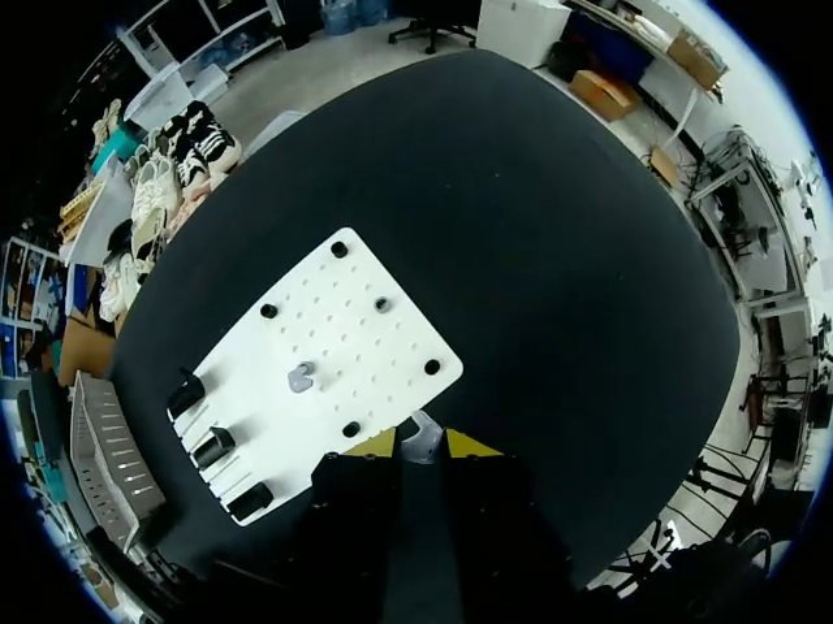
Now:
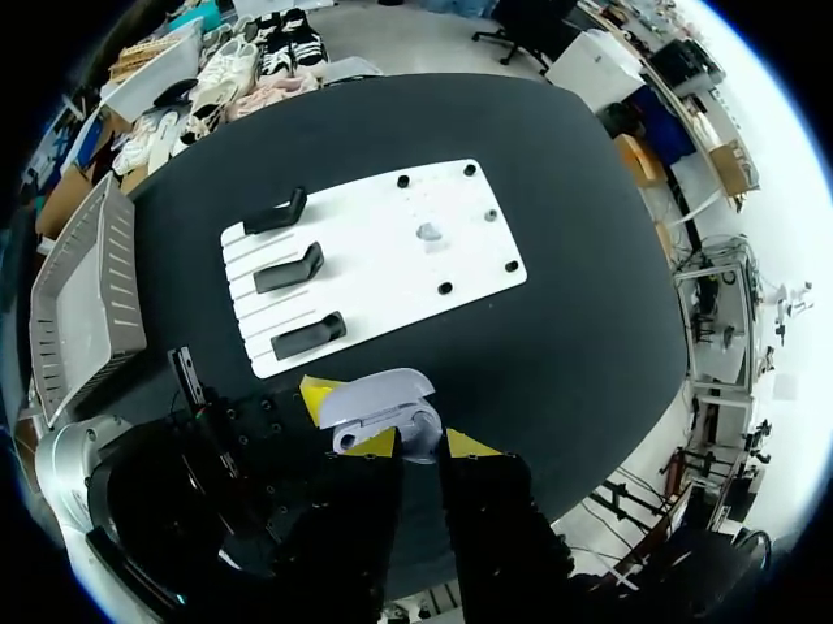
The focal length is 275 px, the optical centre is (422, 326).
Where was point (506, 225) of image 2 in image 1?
[413, 304]
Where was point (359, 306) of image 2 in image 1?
[280, 465]
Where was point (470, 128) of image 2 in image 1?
[339, 178]
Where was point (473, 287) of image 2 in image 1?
[387, 415]
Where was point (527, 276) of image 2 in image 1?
[463, 365]
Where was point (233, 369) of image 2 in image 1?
[222, 519]
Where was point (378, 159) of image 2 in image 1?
[247, 286]
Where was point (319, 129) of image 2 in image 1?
[196, 271]
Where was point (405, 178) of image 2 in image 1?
[268, 307]
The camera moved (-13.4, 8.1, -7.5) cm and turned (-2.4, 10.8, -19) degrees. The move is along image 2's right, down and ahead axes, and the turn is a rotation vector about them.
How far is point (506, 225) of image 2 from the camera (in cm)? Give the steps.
Same point in image 1: (413, 304)
Lens distortion: too large to triangulate
Depth by eye ≈ 28.4 cm
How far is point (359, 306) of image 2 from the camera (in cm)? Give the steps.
Same point in image 1: (280, 465)
Lens distortion: too large to triangulate
Depth by eye ≈ 24.8 cm
